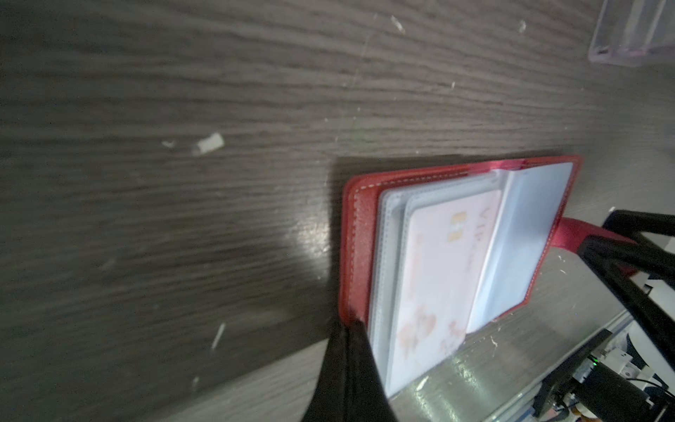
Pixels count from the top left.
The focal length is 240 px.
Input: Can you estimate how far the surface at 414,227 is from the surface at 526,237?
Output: About 9.1cm apart.
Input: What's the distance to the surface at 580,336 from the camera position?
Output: It's 33.3cm away.
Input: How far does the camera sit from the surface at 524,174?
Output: I'd say 11.2cm.
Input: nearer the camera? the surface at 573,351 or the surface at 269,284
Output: I'd say the surface at 269,284.
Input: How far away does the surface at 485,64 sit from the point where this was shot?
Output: Estimated at 8.8cm.
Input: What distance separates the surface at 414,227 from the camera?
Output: Its depth is about 8.7cm.
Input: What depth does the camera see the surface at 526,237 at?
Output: Its depth is about 13.4cm.
